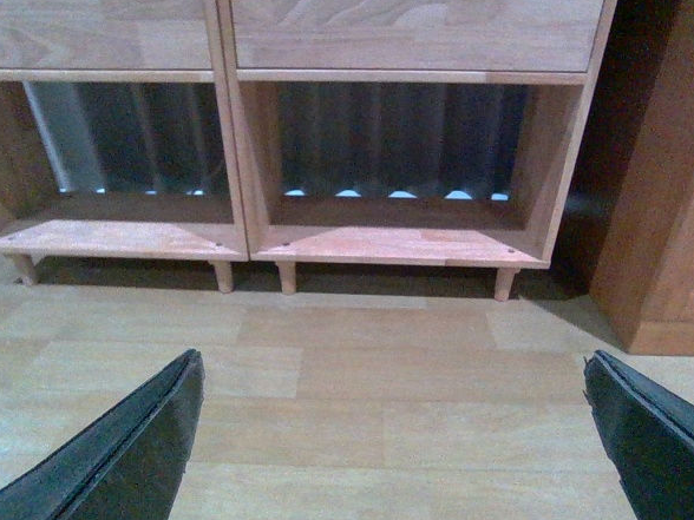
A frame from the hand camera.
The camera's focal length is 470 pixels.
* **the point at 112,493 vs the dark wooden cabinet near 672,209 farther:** the dark wooden cabinet near 672,209
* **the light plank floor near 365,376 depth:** 33.1 inches
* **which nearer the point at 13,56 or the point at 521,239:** the point at 13,56
